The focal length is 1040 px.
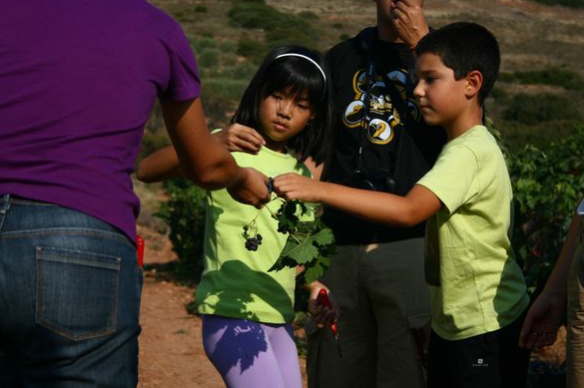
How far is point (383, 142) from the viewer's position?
4.02 m

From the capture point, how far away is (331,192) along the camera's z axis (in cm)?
308

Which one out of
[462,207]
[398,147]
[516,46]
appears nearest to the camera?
[462,207]

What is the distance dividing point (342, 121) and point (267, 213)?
0.68 m

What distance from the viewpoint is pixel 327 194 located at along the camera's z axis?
10.1 feet

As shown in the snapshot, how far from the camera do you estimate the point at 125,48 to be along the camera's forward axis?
2360mm

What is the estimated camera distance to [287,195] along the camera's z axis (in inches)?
119

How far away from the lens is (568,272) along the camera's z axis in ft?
11.9

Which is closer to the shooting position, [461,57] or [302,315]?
[461,57]

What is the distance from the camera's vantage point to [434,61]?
137 inches

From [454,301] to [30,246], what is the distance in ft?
5.13

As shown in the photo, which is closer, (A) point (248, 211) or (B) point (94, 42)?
(B) point (94, 42)

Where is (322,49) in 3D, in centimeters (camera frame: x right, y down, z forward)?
(130, -606, 4367)

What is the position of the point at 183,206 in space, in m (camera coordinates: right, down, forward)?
(-1.11, 0.13, 10.68)

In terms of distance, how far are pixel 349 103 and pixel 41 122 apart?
76.8 inches

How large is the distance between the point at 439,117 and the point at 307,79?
0.55m

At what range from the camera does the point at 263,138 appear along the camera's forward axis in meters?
3.68

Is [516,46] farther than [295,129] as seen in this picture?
Yes

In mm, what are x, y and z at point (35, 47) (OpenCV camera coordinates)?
(-565, -323, 2300)

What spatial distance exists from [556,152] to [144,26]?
5.61 m

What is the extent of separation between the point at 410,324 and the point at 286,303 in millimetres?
653

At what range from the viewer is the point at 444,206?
322 cm

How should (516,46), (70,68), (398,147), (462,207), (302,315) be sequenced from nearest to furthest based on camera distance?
1. (70,68)
2. (462,207)
3. (398,147)
4. (302,315)
5. (516,46)
